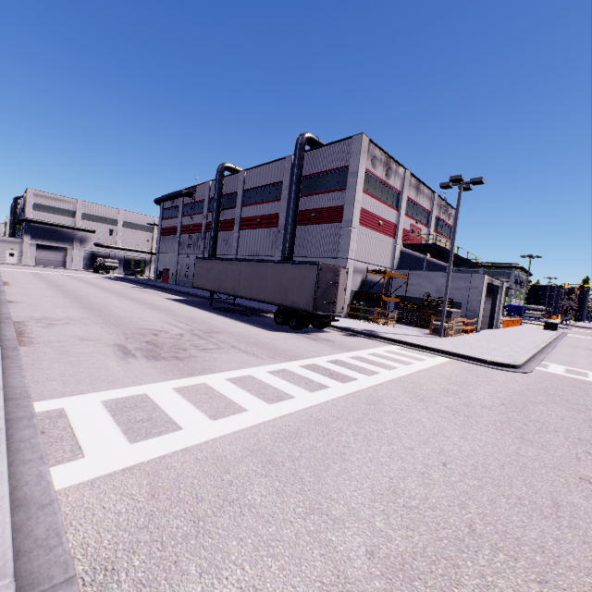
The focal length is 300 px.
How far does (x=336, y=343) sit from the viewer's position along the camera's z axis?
14477mm

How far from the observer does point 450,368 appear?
39.2 feet

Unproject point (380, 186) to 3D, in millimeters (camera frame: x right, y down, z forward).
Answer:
(7725, -10004, 27016)

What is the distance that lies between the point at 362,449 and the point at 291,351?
22.5 ft

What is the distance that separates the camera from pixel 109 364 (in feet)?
26.0

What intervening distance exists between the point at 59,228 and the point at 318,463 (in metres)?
78.3

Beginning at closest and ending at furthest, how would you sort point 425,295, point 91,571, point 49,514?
point 91,571 < point 49,514 < point 425,295

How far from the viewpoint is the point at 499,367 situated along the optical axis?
1283cm

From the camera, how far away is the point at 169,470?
4.06 metres

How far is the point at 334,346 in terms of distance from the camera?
45.1 feet

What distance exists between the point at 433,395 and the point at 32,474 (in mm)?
8607

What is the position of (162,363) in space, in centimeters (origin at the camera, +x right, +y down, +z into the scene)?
(-387, 194, 857)

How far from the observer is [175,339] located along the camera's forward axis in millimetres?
11531

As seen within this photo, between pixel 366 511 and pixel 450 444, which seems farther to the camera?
pixel 450 444

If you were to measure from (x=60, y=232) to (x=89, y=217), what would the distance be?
252 inches

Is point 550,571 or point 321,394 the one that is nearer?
point 550,571

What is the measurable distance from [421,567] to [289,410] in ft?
12.0

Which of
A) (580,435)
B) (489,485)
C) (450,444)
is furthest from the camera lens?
(580,435)

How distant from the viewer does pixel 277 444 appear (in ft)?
16.4

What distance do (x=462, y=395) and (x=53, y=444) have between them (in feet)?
31.4

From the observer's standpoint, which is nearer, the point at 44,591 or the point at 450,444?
the point at 44,591

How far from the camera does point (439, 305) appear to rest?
26359 millimetres

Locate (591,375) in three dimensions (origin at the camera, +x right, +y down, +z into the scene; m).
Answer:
(13.82, 3.70, 13.84)
